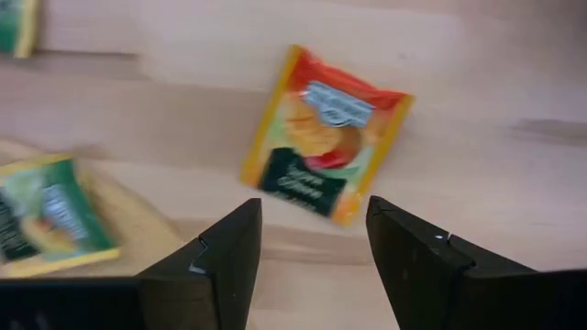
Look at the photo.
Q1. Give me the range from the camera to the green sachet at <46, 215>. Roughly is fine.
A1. 0.16 meters

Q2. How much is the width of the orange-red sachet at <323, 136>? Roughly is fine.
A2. 0.07 meters

